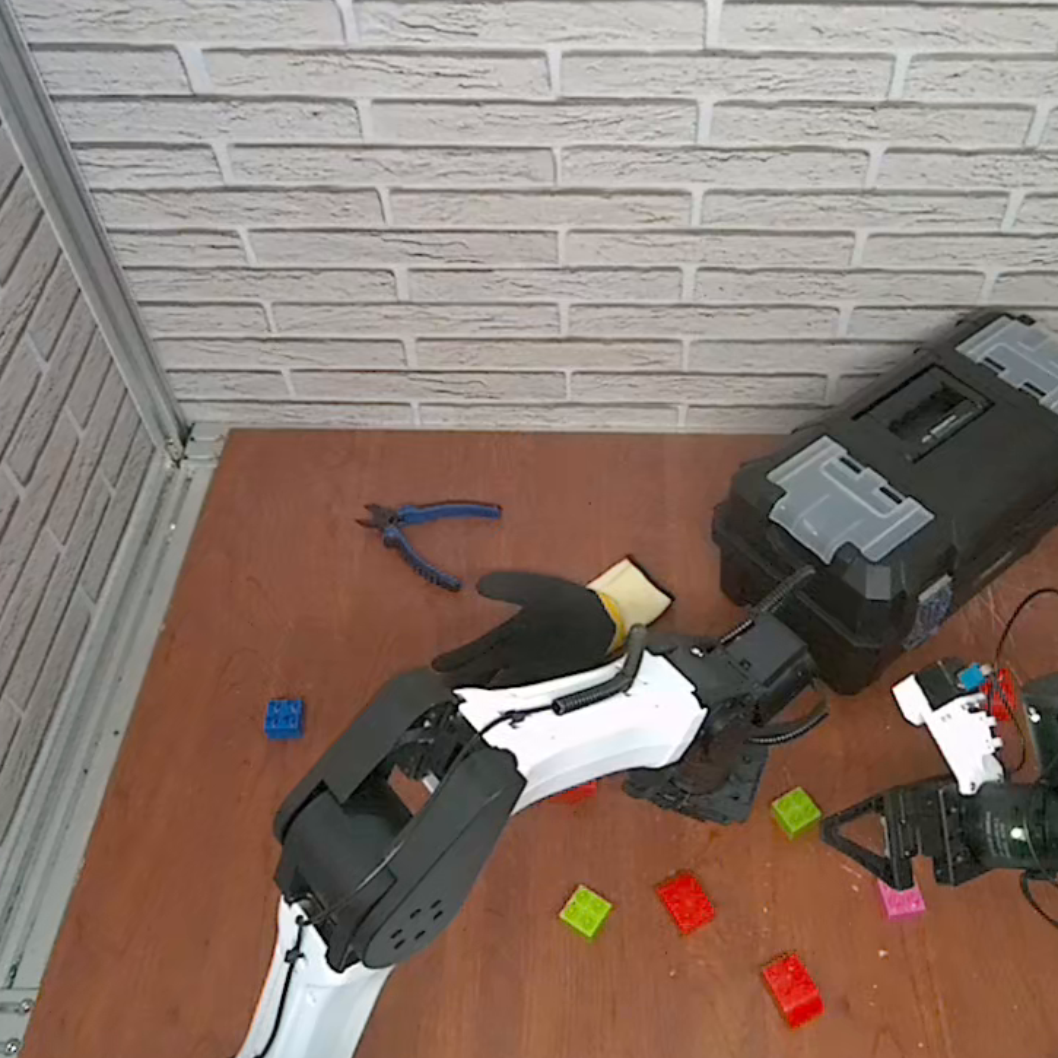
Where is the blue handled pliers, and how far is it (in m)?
(393, 524), 1.125 m
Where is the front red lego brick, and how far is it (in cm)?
(797, 995), 83.2 cm
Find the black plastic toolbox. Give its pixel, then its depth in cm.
(838, 546), 90.5 cm
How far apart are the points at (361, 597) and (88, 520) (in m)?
0.297
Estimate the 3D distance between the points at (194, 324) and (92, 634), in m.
0.350
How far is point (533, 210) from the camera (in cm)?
105.1
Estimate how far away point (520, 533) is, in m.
1.154
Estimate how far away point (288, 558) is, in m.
1.112
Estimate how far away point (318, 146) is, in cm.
99.7
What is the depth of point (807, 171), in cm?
102.0
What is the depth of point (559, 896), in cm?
88.3
